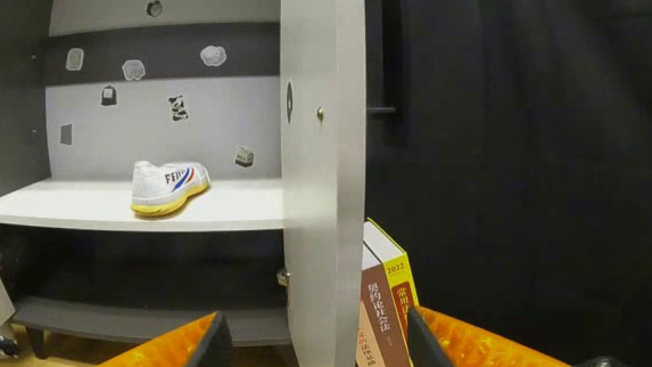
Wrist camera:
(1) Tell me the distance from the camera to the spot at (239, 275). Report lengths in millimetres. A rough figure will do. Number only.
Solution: 641
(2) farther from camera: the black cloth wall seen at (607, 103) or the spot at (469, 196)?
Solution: spot at (469, 196)
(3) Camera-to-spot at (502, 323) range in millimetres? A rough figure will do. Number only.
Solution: 999
